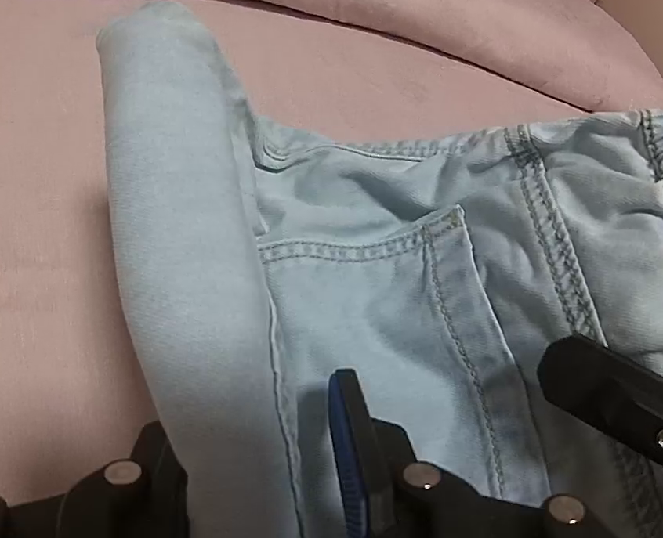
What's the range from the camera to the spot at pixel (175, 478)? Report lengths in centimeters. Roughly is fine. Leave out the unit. 8
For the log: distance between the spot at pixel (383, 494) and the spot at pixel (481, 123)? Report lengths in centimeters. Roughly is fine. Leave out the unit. 42
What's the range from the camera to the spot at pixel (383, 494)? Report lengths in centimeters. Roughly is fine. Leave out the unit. 8
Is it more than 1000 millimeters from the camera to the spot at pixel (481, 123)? no
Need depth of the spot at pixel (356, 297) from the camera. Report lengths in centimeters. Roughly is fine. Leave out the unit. 15
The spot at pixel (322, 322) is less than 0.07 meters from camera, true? no
